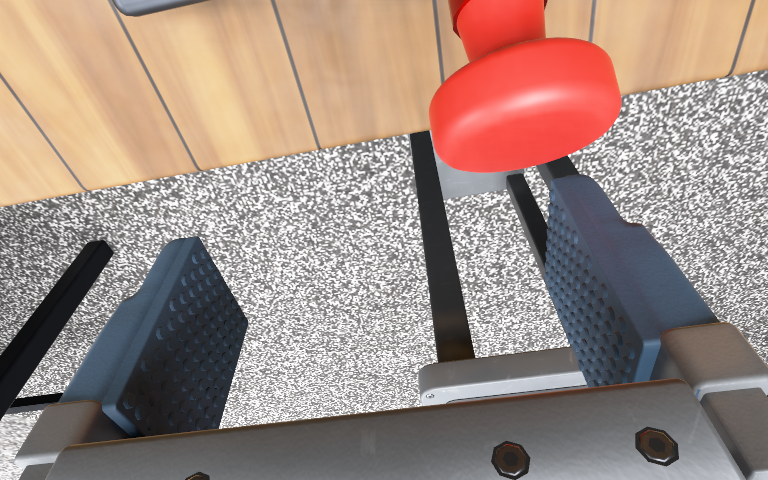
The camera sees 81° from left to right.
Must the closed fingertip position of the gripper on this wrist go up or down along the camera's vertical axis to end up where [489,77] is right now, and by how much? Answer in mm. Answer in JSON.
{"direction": "up", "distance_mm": 33}

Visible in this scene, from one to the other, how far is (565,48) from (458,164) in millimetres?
30

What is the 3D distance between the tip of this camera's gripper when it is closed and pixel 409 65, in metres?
0.187

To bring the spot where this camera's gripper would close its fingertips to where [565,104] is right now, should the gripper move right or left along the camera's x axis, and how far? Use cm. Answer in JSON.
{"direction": "right", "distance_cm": 3.1}

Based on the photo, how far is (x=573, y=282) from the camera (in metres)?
0.106

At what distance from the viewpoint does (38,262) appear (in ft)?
4.662

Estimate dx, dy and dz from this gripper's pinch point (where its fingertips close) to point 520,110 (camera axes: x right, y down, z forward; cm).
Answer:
(2.4, -2.7, -5.7)

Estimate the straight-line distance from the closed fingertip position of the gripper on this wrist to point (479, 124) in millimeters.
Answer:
61

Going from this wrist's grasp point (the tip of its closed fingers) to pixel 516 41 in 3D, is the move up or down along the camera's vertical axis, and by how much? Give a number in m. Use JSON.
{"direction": "up", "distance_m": 0.043}

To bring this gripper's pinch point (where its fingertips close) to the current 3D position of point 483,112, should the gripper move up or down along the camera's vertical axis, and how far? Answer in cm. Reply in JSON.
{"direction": "up", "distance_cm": 2.7}

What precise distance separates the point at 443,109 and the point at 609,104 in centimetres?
2.9

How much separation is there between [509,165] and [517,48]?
0.099ft

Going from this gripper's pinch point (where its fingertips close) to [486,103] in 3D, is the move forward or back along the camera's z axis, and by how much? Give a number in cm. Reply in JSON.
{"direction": "back", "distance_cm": 5.5}

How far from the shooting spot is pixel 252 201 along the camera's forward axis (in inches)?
50.52

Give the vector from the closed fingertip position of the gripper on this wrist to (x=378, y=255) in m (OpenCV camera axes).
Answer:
(-0.016, 0.044, 1.290)

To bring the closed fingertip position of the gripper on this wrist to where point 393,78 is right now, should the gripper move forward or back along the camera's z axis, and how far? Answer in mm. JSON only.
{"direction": "forward", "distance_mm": 152}

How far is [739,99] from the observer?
1.108 metres

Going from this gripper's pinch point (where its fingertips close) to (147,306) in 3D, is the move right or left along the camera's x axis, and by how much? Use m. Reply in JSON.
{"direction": "left", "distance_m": 0.054}

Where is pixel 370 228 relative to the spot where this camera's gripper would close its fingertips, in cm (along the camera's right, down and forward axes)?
(-4.0, -4.0, 122.0)

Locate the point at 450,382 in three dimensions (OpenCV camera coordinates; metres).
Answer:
(0.041, 0.088, 0.279)
